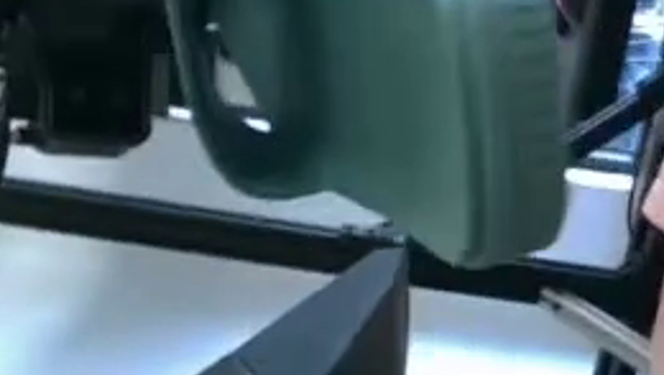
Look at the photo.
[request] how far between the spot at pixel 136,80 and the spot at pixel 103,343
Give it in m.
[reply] 3.093 m
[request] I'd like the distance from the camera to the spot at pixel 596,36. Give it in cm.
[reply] 93.4 cm
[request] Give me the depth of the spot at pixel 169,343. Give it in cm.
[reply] 334.6 cm
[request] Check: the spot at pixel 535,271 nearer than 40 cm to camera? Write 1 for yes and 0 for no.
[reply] 0
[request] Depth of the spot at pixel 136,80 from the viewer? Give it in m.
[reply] 0.398 m
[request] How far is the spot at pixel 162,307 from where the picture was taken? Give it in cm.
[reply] 348.7 cm
